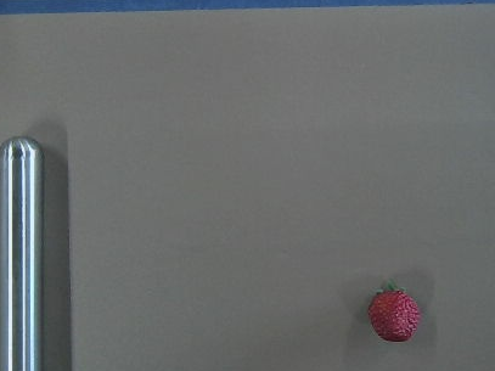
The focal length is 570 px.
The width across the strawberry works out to 0.030 m.
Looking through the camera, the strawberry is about 0.334 m away.
